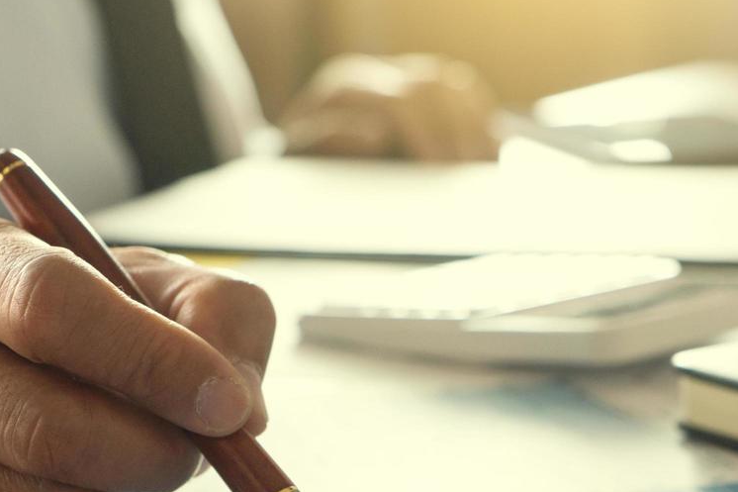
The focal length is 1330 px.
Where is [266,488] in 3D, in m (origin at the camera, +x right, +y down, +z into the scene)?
(-0.03, 0.07, 0.38)

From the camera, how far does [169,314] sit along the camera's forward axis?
437 millimetres

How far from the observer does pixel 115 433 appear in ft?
1.26

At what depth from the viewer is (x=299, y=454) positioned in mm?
516

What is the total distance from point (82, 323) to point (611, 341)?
0.29 meters

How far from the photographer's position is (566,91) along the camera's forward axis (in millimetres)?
2648

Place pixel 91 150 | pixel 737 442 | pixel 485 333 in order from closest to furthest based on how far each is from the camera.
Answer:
pixel 737 442 → pixel 485 333 → pixel 91 150

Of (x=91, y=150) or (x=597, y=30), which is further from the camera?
(x=597, y=30)

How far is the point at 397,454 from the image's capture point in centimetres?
52

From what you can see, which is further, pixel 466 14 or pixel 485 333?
pixel 466 14

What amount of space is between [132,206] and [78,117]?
157 millimetres

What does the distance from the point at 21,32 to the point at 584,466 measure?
64 cm

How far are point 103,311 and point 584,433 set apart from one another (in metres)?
0.24

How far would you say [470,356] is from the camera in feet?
2.04

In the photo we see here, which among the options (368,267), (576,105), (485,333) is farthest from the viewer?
(576,105)

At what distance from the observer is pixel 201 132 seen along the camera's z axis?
3.68 ft

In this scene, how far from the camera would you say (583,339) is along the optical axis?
23.5 inches

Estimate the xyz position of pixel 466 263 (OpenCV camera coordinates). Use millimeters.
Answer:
(51, 9, 702)

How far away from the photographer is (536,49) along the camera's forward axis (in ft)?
8.84

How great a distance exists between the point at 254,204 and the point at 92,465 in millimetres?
518

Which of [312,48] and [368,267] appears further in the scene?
[312,48]

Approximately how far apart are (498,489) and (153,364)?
157 mm

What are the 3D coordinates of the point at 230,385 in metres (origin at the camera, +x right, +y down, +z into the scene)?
(-0.04, 0.04, 0.38)
